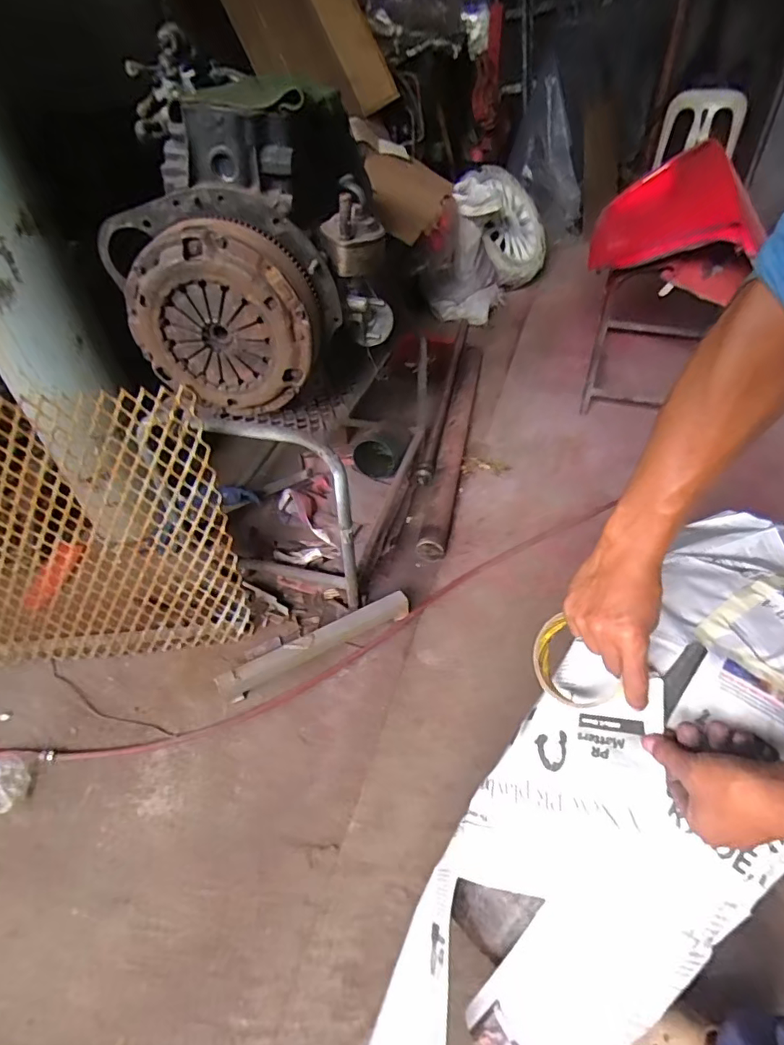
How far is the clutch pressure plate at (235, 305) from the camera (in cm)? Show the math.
Edges: (230, 220), (230, 415)
Actual size ≈ 31.4 cm
Size in the image = 415 − 220 = 195 px
Focal length ≈ 520 px
Distance from the camera = focal length × actual size / size in the image = 520 × 31.4 / 195 = 83.7 cm
